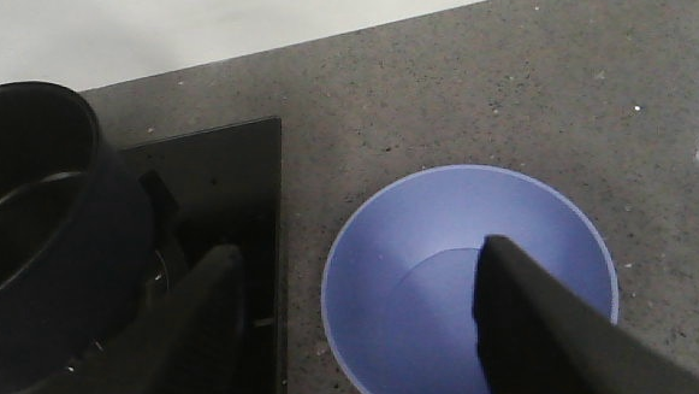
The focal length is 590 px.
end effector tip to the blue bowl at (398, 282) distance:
26.3 centimetres.
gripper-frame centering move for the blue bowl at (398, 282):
2.5 centimetres right / 15.3 centimetres down.
